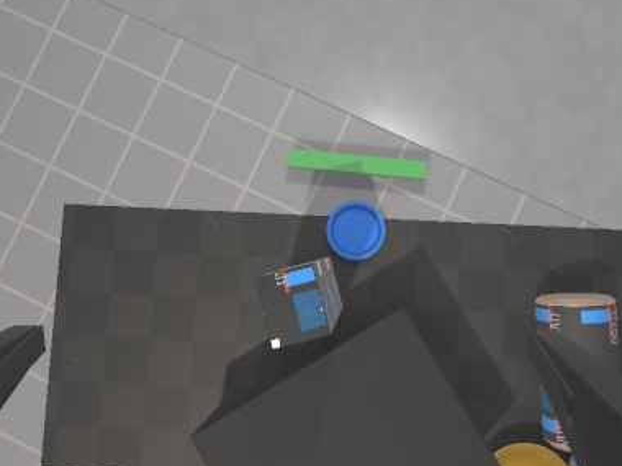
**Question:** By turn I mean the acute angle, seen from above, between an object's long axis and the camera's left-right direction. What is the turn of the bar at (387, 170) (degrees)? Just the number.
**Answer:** 6

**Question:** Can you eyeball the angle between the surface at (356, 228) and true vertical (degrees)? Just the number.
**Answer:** 90

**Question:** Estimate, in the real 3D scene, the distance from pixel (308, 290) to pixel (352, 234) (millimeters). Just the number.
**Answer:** 173

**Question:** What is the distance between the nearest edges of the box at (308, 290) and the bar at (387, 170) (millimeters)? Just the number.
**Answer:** 79

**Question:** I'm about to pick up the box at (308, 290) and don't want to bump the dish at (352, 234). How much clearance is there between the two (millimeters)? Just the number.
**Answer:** 7

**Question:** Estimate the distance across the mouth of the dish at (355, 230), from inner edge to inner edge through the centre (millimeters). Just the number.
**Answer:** 47

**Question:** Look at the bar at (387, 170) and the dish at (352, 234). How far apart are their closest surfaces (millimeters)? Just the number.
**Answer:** 25

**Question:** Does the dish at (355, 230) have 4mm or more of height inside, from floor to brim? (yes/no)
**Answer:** yes

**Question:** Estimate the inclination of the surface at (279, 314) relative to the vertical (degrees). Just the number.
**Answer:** 90

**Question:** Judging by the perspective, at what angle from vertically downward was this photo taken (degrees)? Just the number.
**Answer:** 6

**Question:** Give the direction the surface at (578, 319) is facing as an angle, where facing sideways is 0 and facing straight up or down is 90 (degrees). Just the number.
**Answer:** 76

